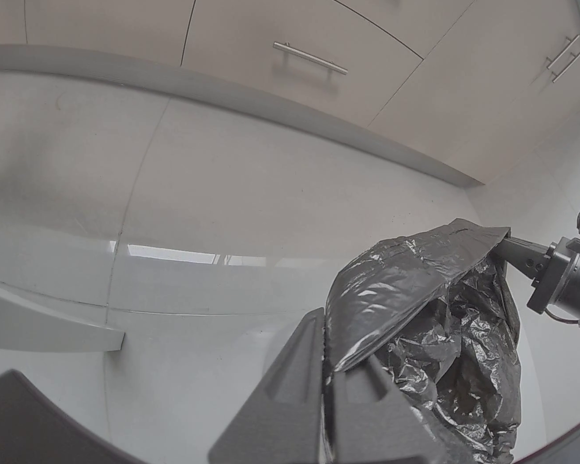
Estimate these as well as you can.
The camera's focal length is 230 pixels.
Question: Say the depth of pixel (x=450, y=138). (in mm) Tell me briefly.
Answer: Roughly 567 millimetres.

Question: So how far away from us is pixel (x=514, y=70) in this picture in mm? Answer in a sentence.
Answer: It's 322 millimetres away.

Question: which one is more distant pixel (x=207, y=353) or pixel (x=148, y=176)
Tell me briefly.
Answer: Probably pixel (x=148, y=176).

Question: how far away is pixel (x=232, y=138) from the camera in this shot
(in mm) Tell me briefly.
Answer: Depth: 485 millimetres.

